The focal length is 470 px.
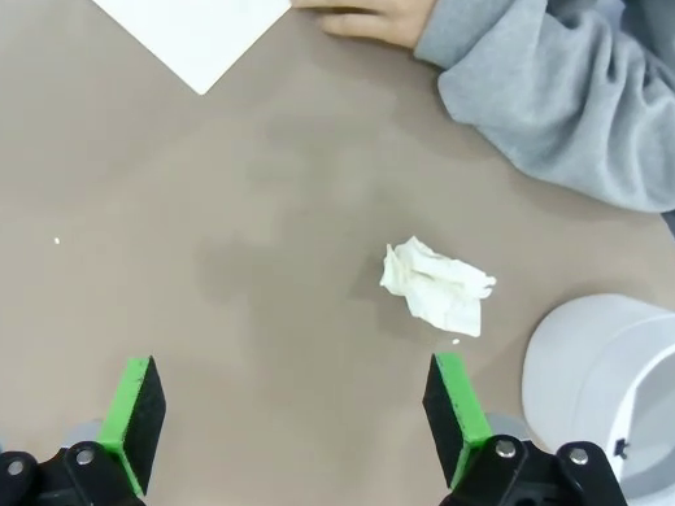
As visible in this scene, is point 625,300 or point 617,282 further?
point 617,282

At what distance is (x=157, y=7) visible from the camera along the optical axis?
0.314 meters

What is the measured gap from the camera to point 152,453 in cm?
11.4

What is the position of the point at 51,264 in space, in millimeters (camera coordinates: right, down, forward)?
(-231, 9, 334)

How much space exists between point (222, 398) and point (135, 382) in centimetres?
24.8

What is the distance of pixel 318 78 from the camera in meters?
0.327

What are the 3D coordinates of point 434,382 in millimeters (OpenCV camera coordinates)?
(28, 37, 130)

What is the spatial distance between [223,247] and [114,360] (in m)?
0.132

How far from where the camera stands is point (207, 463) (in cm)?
35.8

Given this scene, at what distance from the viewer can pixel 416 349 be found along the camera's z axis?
35.3 cm

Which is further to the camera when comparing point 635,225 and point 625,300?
point 635,225

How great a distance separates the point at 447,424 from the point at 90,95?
345 mm

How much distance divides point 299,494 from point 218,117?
1.021 feet

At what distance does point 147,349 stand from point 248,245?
0.117m

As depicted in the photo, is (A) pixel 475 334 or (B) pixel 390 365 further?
(B) pixel 390 365

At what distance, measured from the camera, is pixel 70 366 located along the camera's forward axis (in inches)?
13.55

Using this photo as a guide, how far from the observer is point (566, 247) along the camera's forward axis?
1.144ft

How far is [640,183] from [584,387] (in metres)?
0.161

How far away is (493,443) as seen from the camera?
0.315ft

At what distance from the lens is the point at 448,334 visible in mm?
352

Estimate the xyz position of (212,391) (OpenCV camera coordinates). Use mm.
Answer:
(-98, 108, 351)
